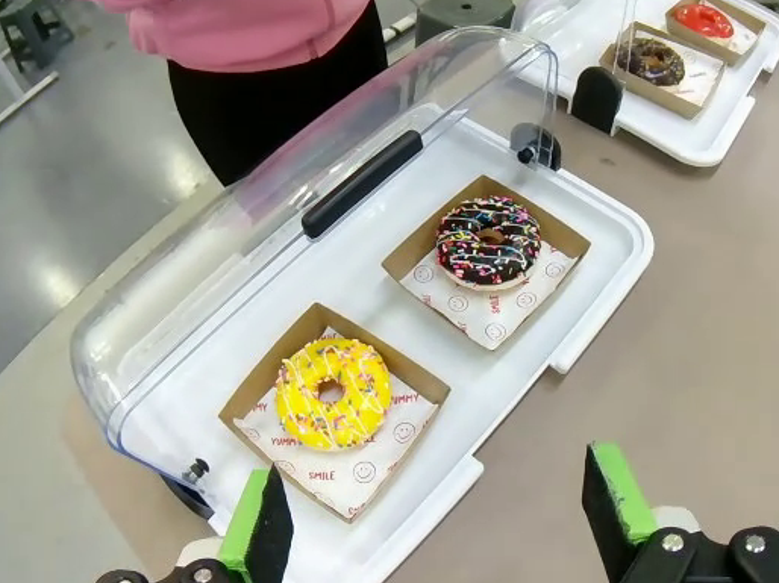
Moving the yellow donut at (340, 424) over to the cardboard box at (720, 50) requires a horizontal shift in the frame to the right.
To reach the yellow donut at (340, 424), the sprinkled donut at (488, 238) would have to move horizontally in the image, toward the left.
Along the camera's depth axis, the yellow donut at (340, 424) relative to the cardboard box at (720, 50) is closer.
In image terms, the vertical direction the yellow donut at (340, 424) must move to reach the sprinkled donut at (488, 238) is up.
Looking at the image, the sprinkled donut at (488, 238) is positioned relative to the cardboard box at (720, 50) in this vertical direction: down.
